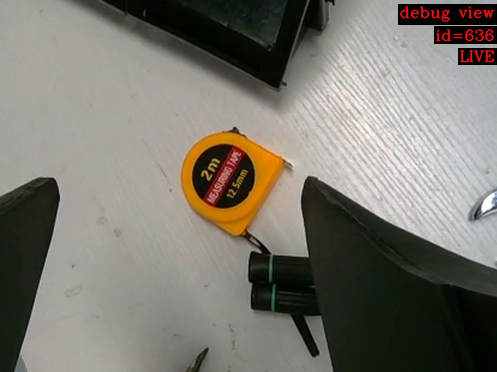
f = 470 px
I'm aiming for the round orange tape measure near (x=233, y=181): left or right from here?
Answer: right
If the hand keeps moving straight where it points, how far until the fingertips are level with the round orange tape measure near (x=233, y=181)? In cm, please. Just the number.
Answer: 8.1
